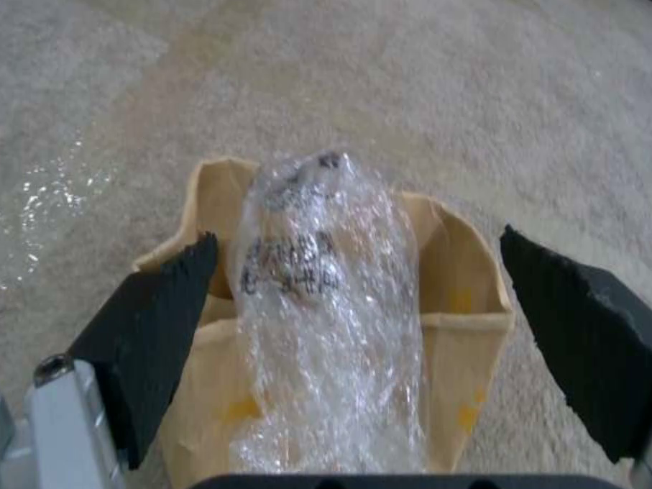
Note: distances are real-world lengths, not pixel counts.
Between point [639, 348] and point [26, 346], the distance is 10 inches.
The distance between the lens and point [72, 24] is 13 inches.
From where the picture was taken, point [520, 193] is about 14 inches away.
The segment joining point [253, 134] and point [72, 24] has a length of 8 inches.
